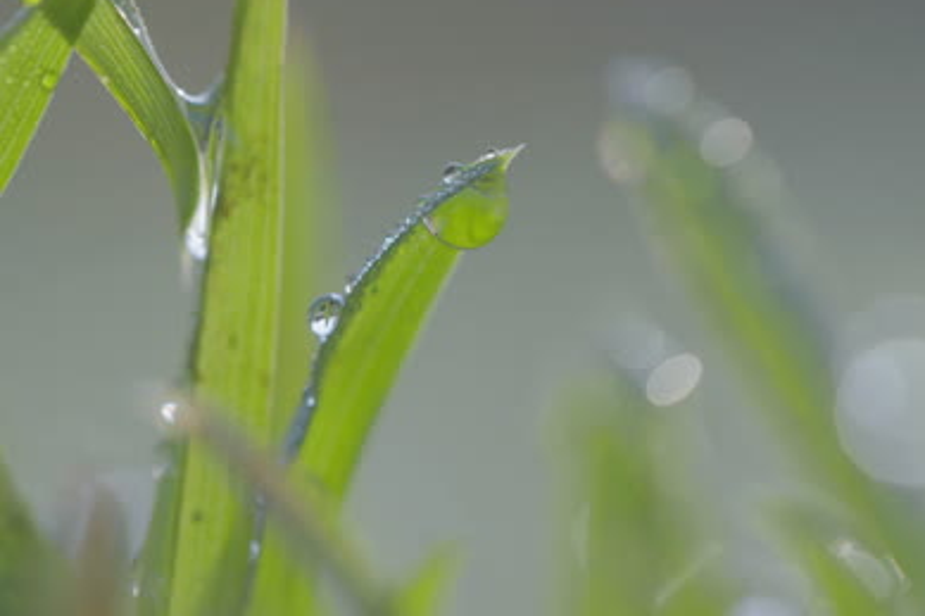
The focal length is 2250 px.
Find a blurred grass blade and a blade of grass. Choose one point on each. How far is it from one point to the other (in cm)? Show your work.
Blurred grass blade: pixel (733, 269), depth ≈ 14.7 cm
Blade of grass: pixel (388, 319), depth ≈ 12.4 cm
Gap in the image plane ≈ 2.1 cm
Depth gap = 14.7 - 12.4 = 2.3 cm
Total distance = sqrt(gap in the image plane^2 + depth gap^2) = sqrt(2.1^2 + 2.3^2) = 3.1 cm
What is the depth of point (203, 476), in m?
0.12
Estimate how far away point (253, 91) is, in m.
0.13
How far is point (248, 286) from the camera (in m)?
0.13
